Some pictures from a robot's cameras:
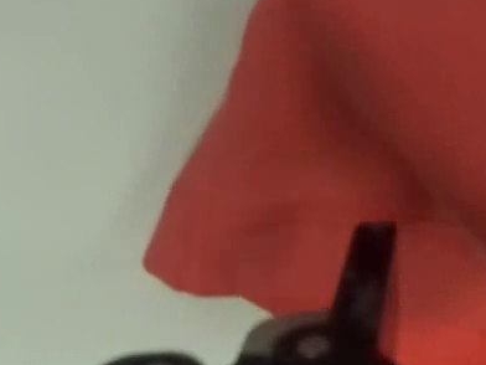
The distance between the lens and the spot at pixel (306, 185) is 0.169m.
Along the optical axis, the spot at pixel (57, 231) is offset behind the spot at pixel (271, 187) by 0.026m.
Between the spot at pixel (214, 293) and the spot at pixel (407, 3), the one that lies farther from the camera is the spot at pixel (214, 293).
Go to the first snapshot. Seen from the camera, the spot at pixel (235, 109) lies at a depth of 0.170m.
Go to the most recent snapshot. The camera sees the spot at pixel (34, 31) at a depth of 0.184m.
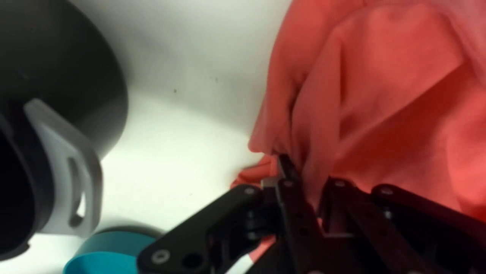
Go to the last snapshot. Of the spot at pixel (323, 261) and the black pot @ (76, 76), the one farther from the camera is the black pot @ (76, 76).
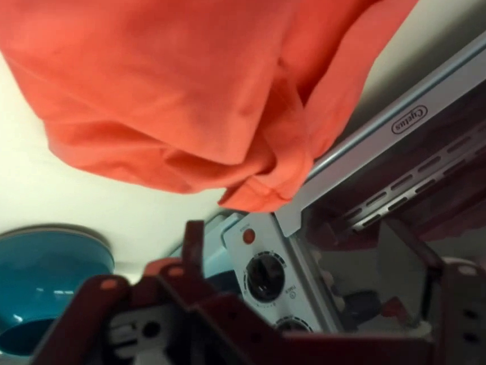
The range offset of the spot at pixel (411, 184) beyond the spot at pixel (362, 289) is 0.053m.
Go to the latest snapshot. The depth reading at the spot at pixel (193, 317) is 0.097m.
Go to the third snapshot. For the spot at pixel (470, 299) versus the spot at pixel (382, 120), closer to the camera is the spot at pixel (470, 299).
